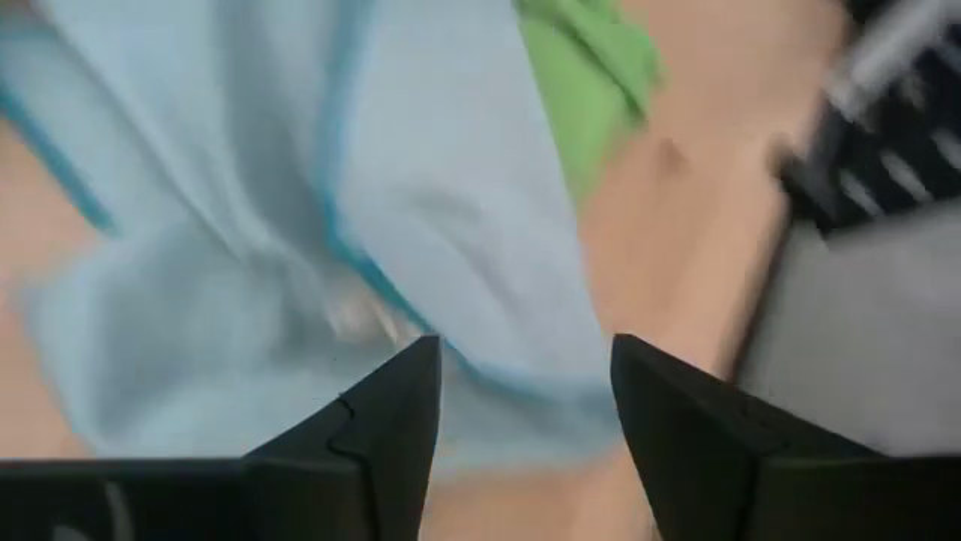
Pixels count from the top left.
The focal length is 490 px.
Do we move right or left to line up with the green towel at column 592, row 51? right
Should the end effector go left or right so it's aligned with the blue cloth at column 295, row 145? left
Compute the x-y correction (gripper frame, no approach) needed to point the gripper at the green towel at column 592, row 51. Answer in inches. right by 1.8, up by 3.1
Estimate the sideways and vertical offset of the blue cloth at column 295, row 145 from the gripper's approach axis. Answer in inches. left by 3.7, up by 1.4
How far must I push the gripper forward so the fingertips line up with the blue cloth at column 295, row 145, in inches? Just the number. 5.0
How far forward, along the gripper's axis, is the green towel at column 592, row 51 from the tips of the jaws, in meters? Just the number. 0.180
